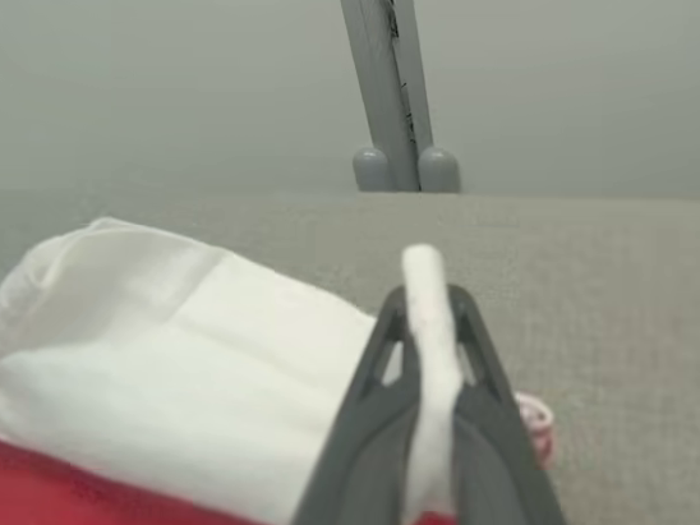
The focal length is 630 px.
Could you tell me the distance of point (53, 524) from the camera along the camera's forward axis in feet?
0.68

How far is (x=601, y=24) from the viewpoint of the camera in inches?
18.46

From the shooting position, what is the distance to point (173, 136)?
0.70 m

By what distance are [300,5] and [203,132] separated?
0.19m

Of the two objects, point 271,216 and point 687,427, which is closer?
point 687,427

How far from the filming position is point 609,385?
0.657 ft

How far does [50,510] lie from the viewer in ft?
0.69

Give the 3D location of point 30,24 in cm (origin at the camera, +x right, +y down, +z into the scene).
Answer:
(-32.1, -24.1, 67.3)

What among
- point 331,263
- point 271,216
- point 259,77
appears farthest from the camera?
point 259,77

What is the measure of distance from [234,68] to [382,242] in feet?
1.27

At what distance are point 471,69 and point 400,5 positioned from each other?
3.14 inches

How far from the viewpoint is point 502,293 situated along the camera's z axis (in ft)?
0.82

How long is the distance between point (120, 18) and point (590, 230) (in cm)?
52.6

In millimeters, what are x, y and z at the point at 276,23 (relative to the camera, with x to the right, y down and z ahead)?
(-64, -214, 572)

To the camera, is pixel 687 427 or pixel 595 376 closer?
pixel 687 427

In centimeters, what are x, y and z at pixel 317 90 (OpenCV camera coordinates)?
(-3.0, -16.4, 60.2)

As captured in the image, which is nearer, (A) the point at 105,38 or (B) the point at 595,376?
(B) the point at 595,376

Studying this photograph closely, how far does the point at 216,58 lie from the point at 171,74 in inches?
2.35

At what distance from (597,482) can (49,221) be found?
1.087ft

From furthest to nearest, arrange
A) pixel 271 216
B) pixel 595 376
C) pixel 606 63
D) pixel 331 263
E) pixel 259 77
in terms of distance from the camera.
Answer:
pixel 259 77 → pixel 606 63 → pixel 271 216 → pixel 331 263 → pixel 595 376

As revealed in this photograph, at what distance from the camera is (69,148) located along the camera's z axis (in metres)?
0.77

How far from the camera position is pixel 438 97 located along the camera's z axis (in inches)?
22.13

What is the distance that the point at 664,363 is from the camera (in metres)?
0.20
